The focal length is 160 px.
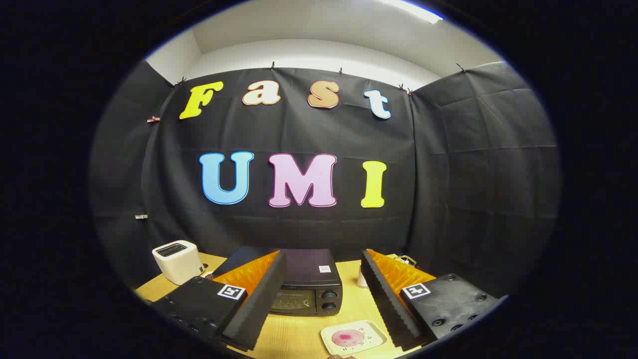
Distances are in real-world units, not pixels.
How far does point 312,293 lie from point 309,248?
1.827 feet

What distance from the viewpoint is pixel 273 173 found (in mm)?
839

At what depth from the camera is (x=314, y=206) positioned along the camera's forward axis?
2.858ft

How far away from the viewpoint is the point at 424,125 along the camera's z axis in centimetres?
101.3

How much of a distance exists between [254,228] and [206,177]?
0.429 meters

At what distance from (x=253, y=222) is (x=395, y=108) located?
1365 millimetres

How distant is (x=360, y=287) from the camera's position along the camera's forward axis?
1.604ft

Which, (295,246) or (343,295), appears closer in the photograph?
(343,295)

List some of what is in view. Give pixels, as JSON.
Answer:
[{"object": "tabletop", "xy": [299, 331]}, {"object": "plate", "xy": [353, 338]}]

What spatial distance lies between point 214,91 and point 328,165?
1.018 metres

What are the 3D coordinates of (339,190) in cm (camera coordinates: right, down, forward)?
(8.6, 2.6, 90.5)

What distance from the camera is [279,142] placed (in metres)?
0.855

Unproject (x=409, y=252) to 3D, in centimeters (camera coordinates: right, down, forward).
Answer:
(64.8, 57.6, 101.7)

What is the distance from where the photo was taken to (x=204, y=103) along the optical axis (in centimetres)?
73.9

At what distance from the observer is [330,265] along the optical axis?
402 mm

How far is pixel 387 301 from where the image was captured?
0.063 metres

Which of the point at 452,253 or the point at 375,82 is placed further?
the point at 375,82

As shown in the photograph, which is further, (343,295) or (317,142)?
(317,142)
